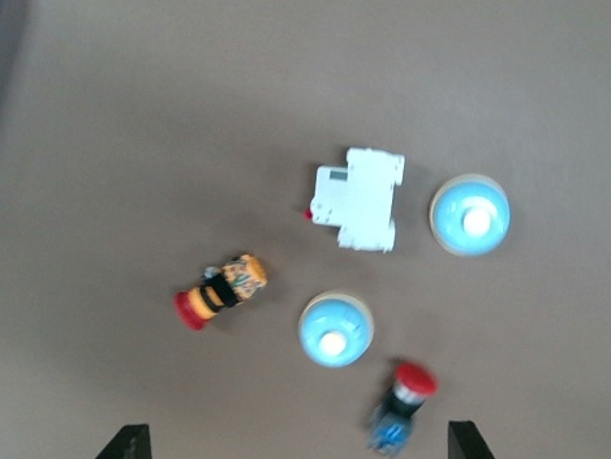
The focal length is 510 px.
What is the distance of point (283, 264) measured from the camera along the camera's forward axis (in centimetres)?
44.8

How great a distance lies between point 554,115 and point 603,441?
0.295m

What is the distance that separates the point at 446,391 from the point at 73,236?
1.211 ft

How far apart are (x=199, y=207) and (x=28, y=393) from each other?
269 millimetres

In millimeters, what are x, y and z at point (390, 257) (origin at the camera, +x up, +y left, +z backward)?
(-24, -73, -432)

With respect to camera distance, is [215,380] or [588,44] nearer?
[588,44]

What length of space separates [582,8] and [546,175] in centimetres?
12.7

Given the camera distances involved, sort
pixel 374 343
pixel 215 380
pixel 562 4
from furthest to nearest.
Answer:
pixel 215 380, pixel 374 343, pixel 562 4

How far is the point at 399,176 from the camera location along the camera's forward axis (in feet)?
1.261

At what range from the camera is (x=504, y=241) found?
1.361ft

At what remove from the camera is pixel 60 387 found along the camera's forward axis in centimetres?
50.6

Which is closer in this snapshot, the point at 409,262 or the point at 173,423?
the point at 409,262

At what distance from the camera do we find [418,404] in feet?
1.378

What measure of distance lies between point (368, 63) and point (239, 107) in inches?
4.41

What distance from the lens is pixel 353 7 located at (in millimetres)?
399

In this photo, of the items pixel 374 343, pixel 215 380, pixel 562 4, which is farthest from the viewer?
pixel 215 380

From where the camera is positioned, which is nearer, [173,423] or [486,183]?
[486,183]

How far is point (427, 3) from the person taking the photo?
0.390m

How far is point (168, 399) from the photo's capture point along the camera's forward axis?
1.610 feet

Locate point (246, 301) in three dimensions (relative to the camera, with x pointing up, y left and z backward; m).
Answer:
(-0.066, 0.053, -0.459)

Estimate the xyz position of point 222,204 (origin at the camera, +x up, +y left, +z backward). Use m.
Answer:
(0.022, 0.072, -0.445)

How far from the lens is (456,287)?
0.428 metres

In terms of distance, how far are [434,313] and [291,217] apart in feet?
0.496
